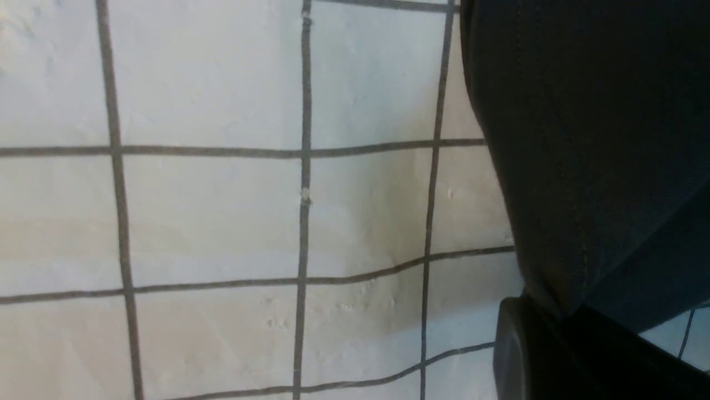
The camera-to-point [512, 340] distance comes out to 3.8 in.
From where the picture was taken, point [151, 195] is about 5.3 in away.
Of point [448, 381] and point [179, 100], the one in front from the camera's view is point [179, 100].
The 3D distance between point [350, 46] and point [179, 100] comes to 1.9 in.
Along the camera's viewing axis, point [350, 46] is 5.5 in out.
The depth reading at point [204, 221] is 5.5 in.
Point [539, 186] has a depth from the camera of 5.4 in.
